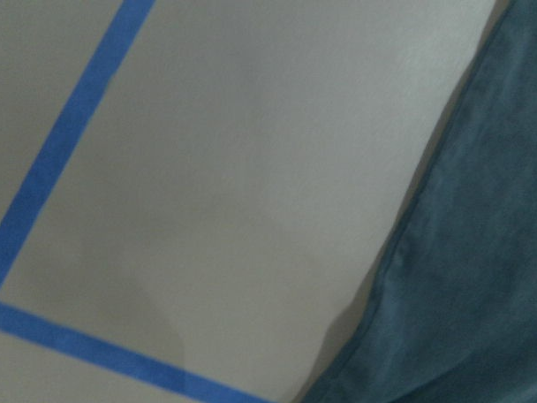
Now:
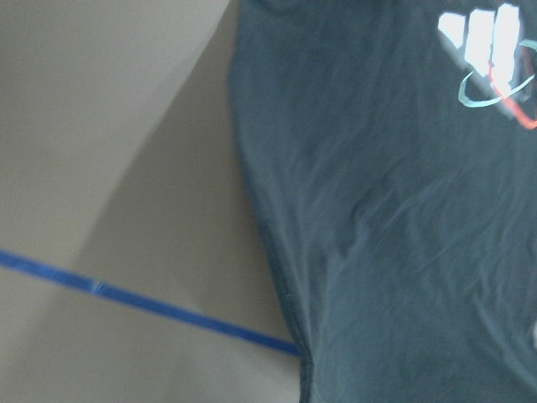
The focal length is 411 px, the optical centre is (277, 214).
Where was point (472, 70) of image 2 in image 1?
out of view
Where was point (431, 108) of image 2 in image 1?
out of view
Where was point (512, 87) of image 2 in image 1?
out of view
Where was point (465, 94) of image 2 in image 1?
out of view
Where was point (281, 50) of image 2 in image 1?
out of view
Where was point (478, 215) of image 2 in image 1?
out of view
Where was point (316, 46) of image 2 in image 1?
out of view
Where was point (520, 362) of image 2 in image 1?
out of view
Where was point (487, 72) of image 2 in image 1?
out of view
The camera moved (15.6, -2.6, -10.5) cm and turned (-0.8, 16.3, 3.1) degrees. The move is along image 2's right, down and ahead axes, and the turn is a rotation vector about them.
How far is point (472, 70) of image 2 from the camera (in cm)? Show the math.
In image 1: out of view, so can't triangulate
Estimated depth ≈ 45.8 cm
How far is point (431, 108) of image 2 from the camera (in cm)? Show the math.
In image 1: out of view, so can't triangulate
Estimated depth ≈ 42.4 cm
